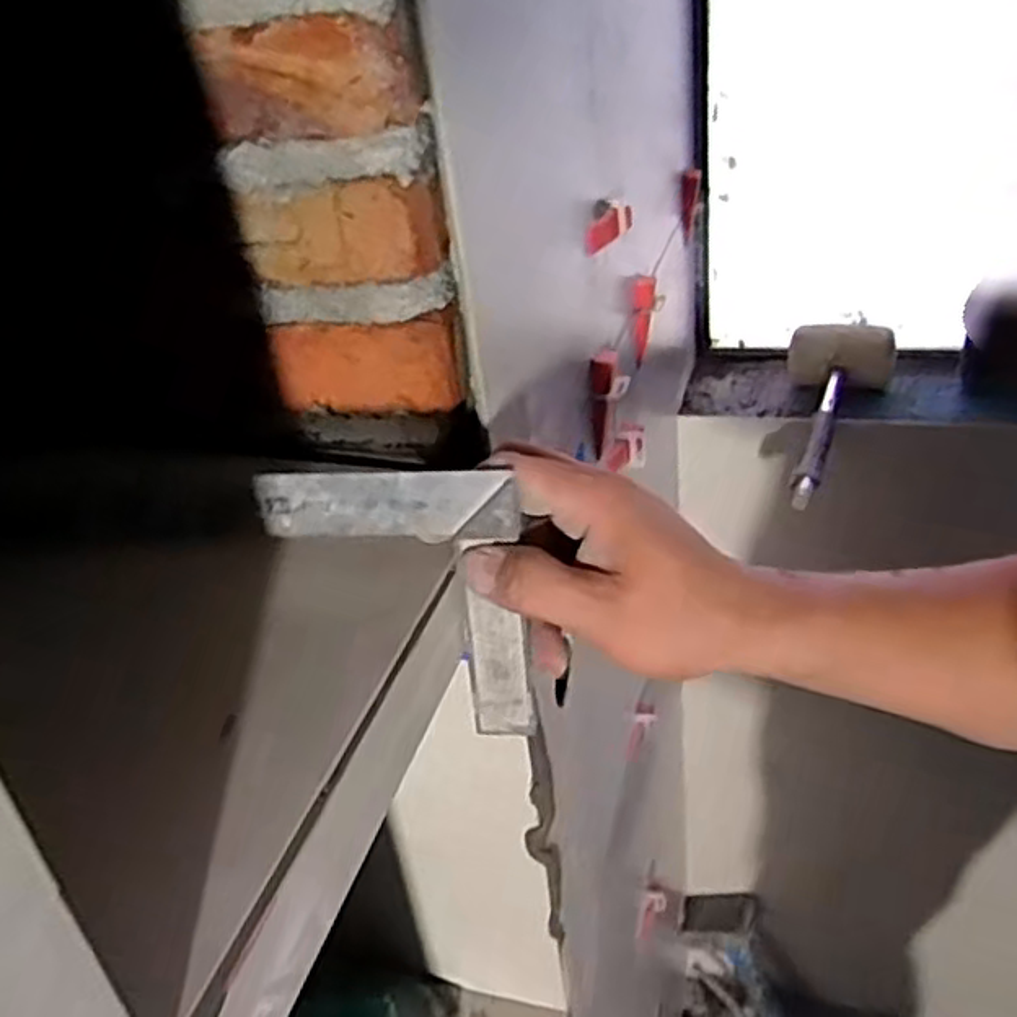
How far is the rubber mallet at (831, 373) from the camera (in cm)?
94.7
